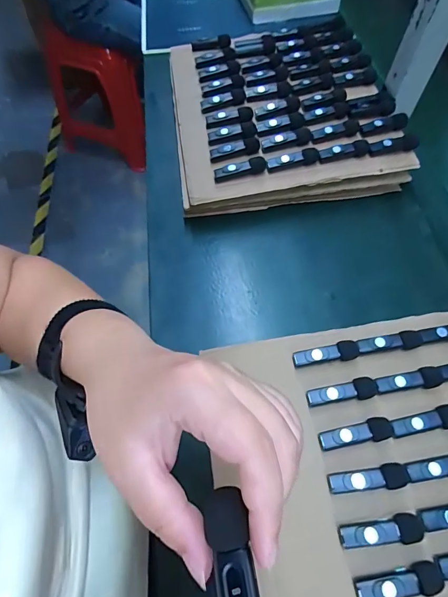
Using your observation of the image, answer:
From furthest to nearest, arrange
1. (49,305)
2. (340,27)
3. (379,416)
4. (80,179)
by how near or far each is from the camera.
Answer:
(80,179)
(340,27)
(379,416)
(49,305)

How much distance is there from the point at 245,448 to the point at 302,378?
225mm

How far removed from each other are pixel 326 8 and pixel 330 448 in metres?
0.774

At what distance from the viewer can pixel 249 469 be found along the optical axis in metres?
0.150

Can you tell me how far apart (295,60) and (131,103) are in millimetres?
937

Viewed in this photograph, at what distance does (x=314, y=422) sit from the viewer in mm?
344

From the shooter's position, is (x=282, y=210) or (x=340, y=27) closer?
(x=282, y=210)

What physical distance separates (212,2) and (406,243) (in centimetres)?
70.7

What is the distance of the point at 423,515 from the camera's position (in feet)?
1.002

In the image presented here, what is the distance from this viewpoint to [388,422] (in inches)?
13.18

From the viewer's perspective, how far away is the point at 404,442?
32.8 cm

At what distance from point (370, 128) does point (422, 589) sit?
1.528ft

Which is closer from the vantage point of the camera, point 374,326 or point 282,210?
point 374,326

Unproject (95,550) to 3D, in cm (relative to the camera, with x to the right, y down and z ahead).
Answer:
(-10.7, 21.0, 32.8)

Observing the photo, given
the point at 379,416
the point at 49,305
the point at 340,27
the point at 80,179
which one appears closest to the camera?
the point at 49,305

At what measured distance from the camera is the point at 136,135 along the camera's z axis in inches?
53.85

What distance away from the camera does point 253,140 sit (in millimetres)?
439

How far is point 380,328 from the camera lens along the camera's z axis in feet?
1.238

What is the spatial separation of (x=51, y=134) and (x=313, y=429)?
1743 millimetres

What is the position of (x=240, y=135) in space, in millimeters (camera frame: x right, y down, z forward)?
(22, -215, 451)

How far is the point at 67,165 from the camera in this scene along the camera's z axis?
4.699 ft

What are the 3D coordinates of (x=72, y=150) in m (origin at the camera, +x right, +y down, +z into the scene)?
(-0.622, -0.612, 1.446)

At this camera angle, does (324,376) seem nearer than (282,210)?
Yes
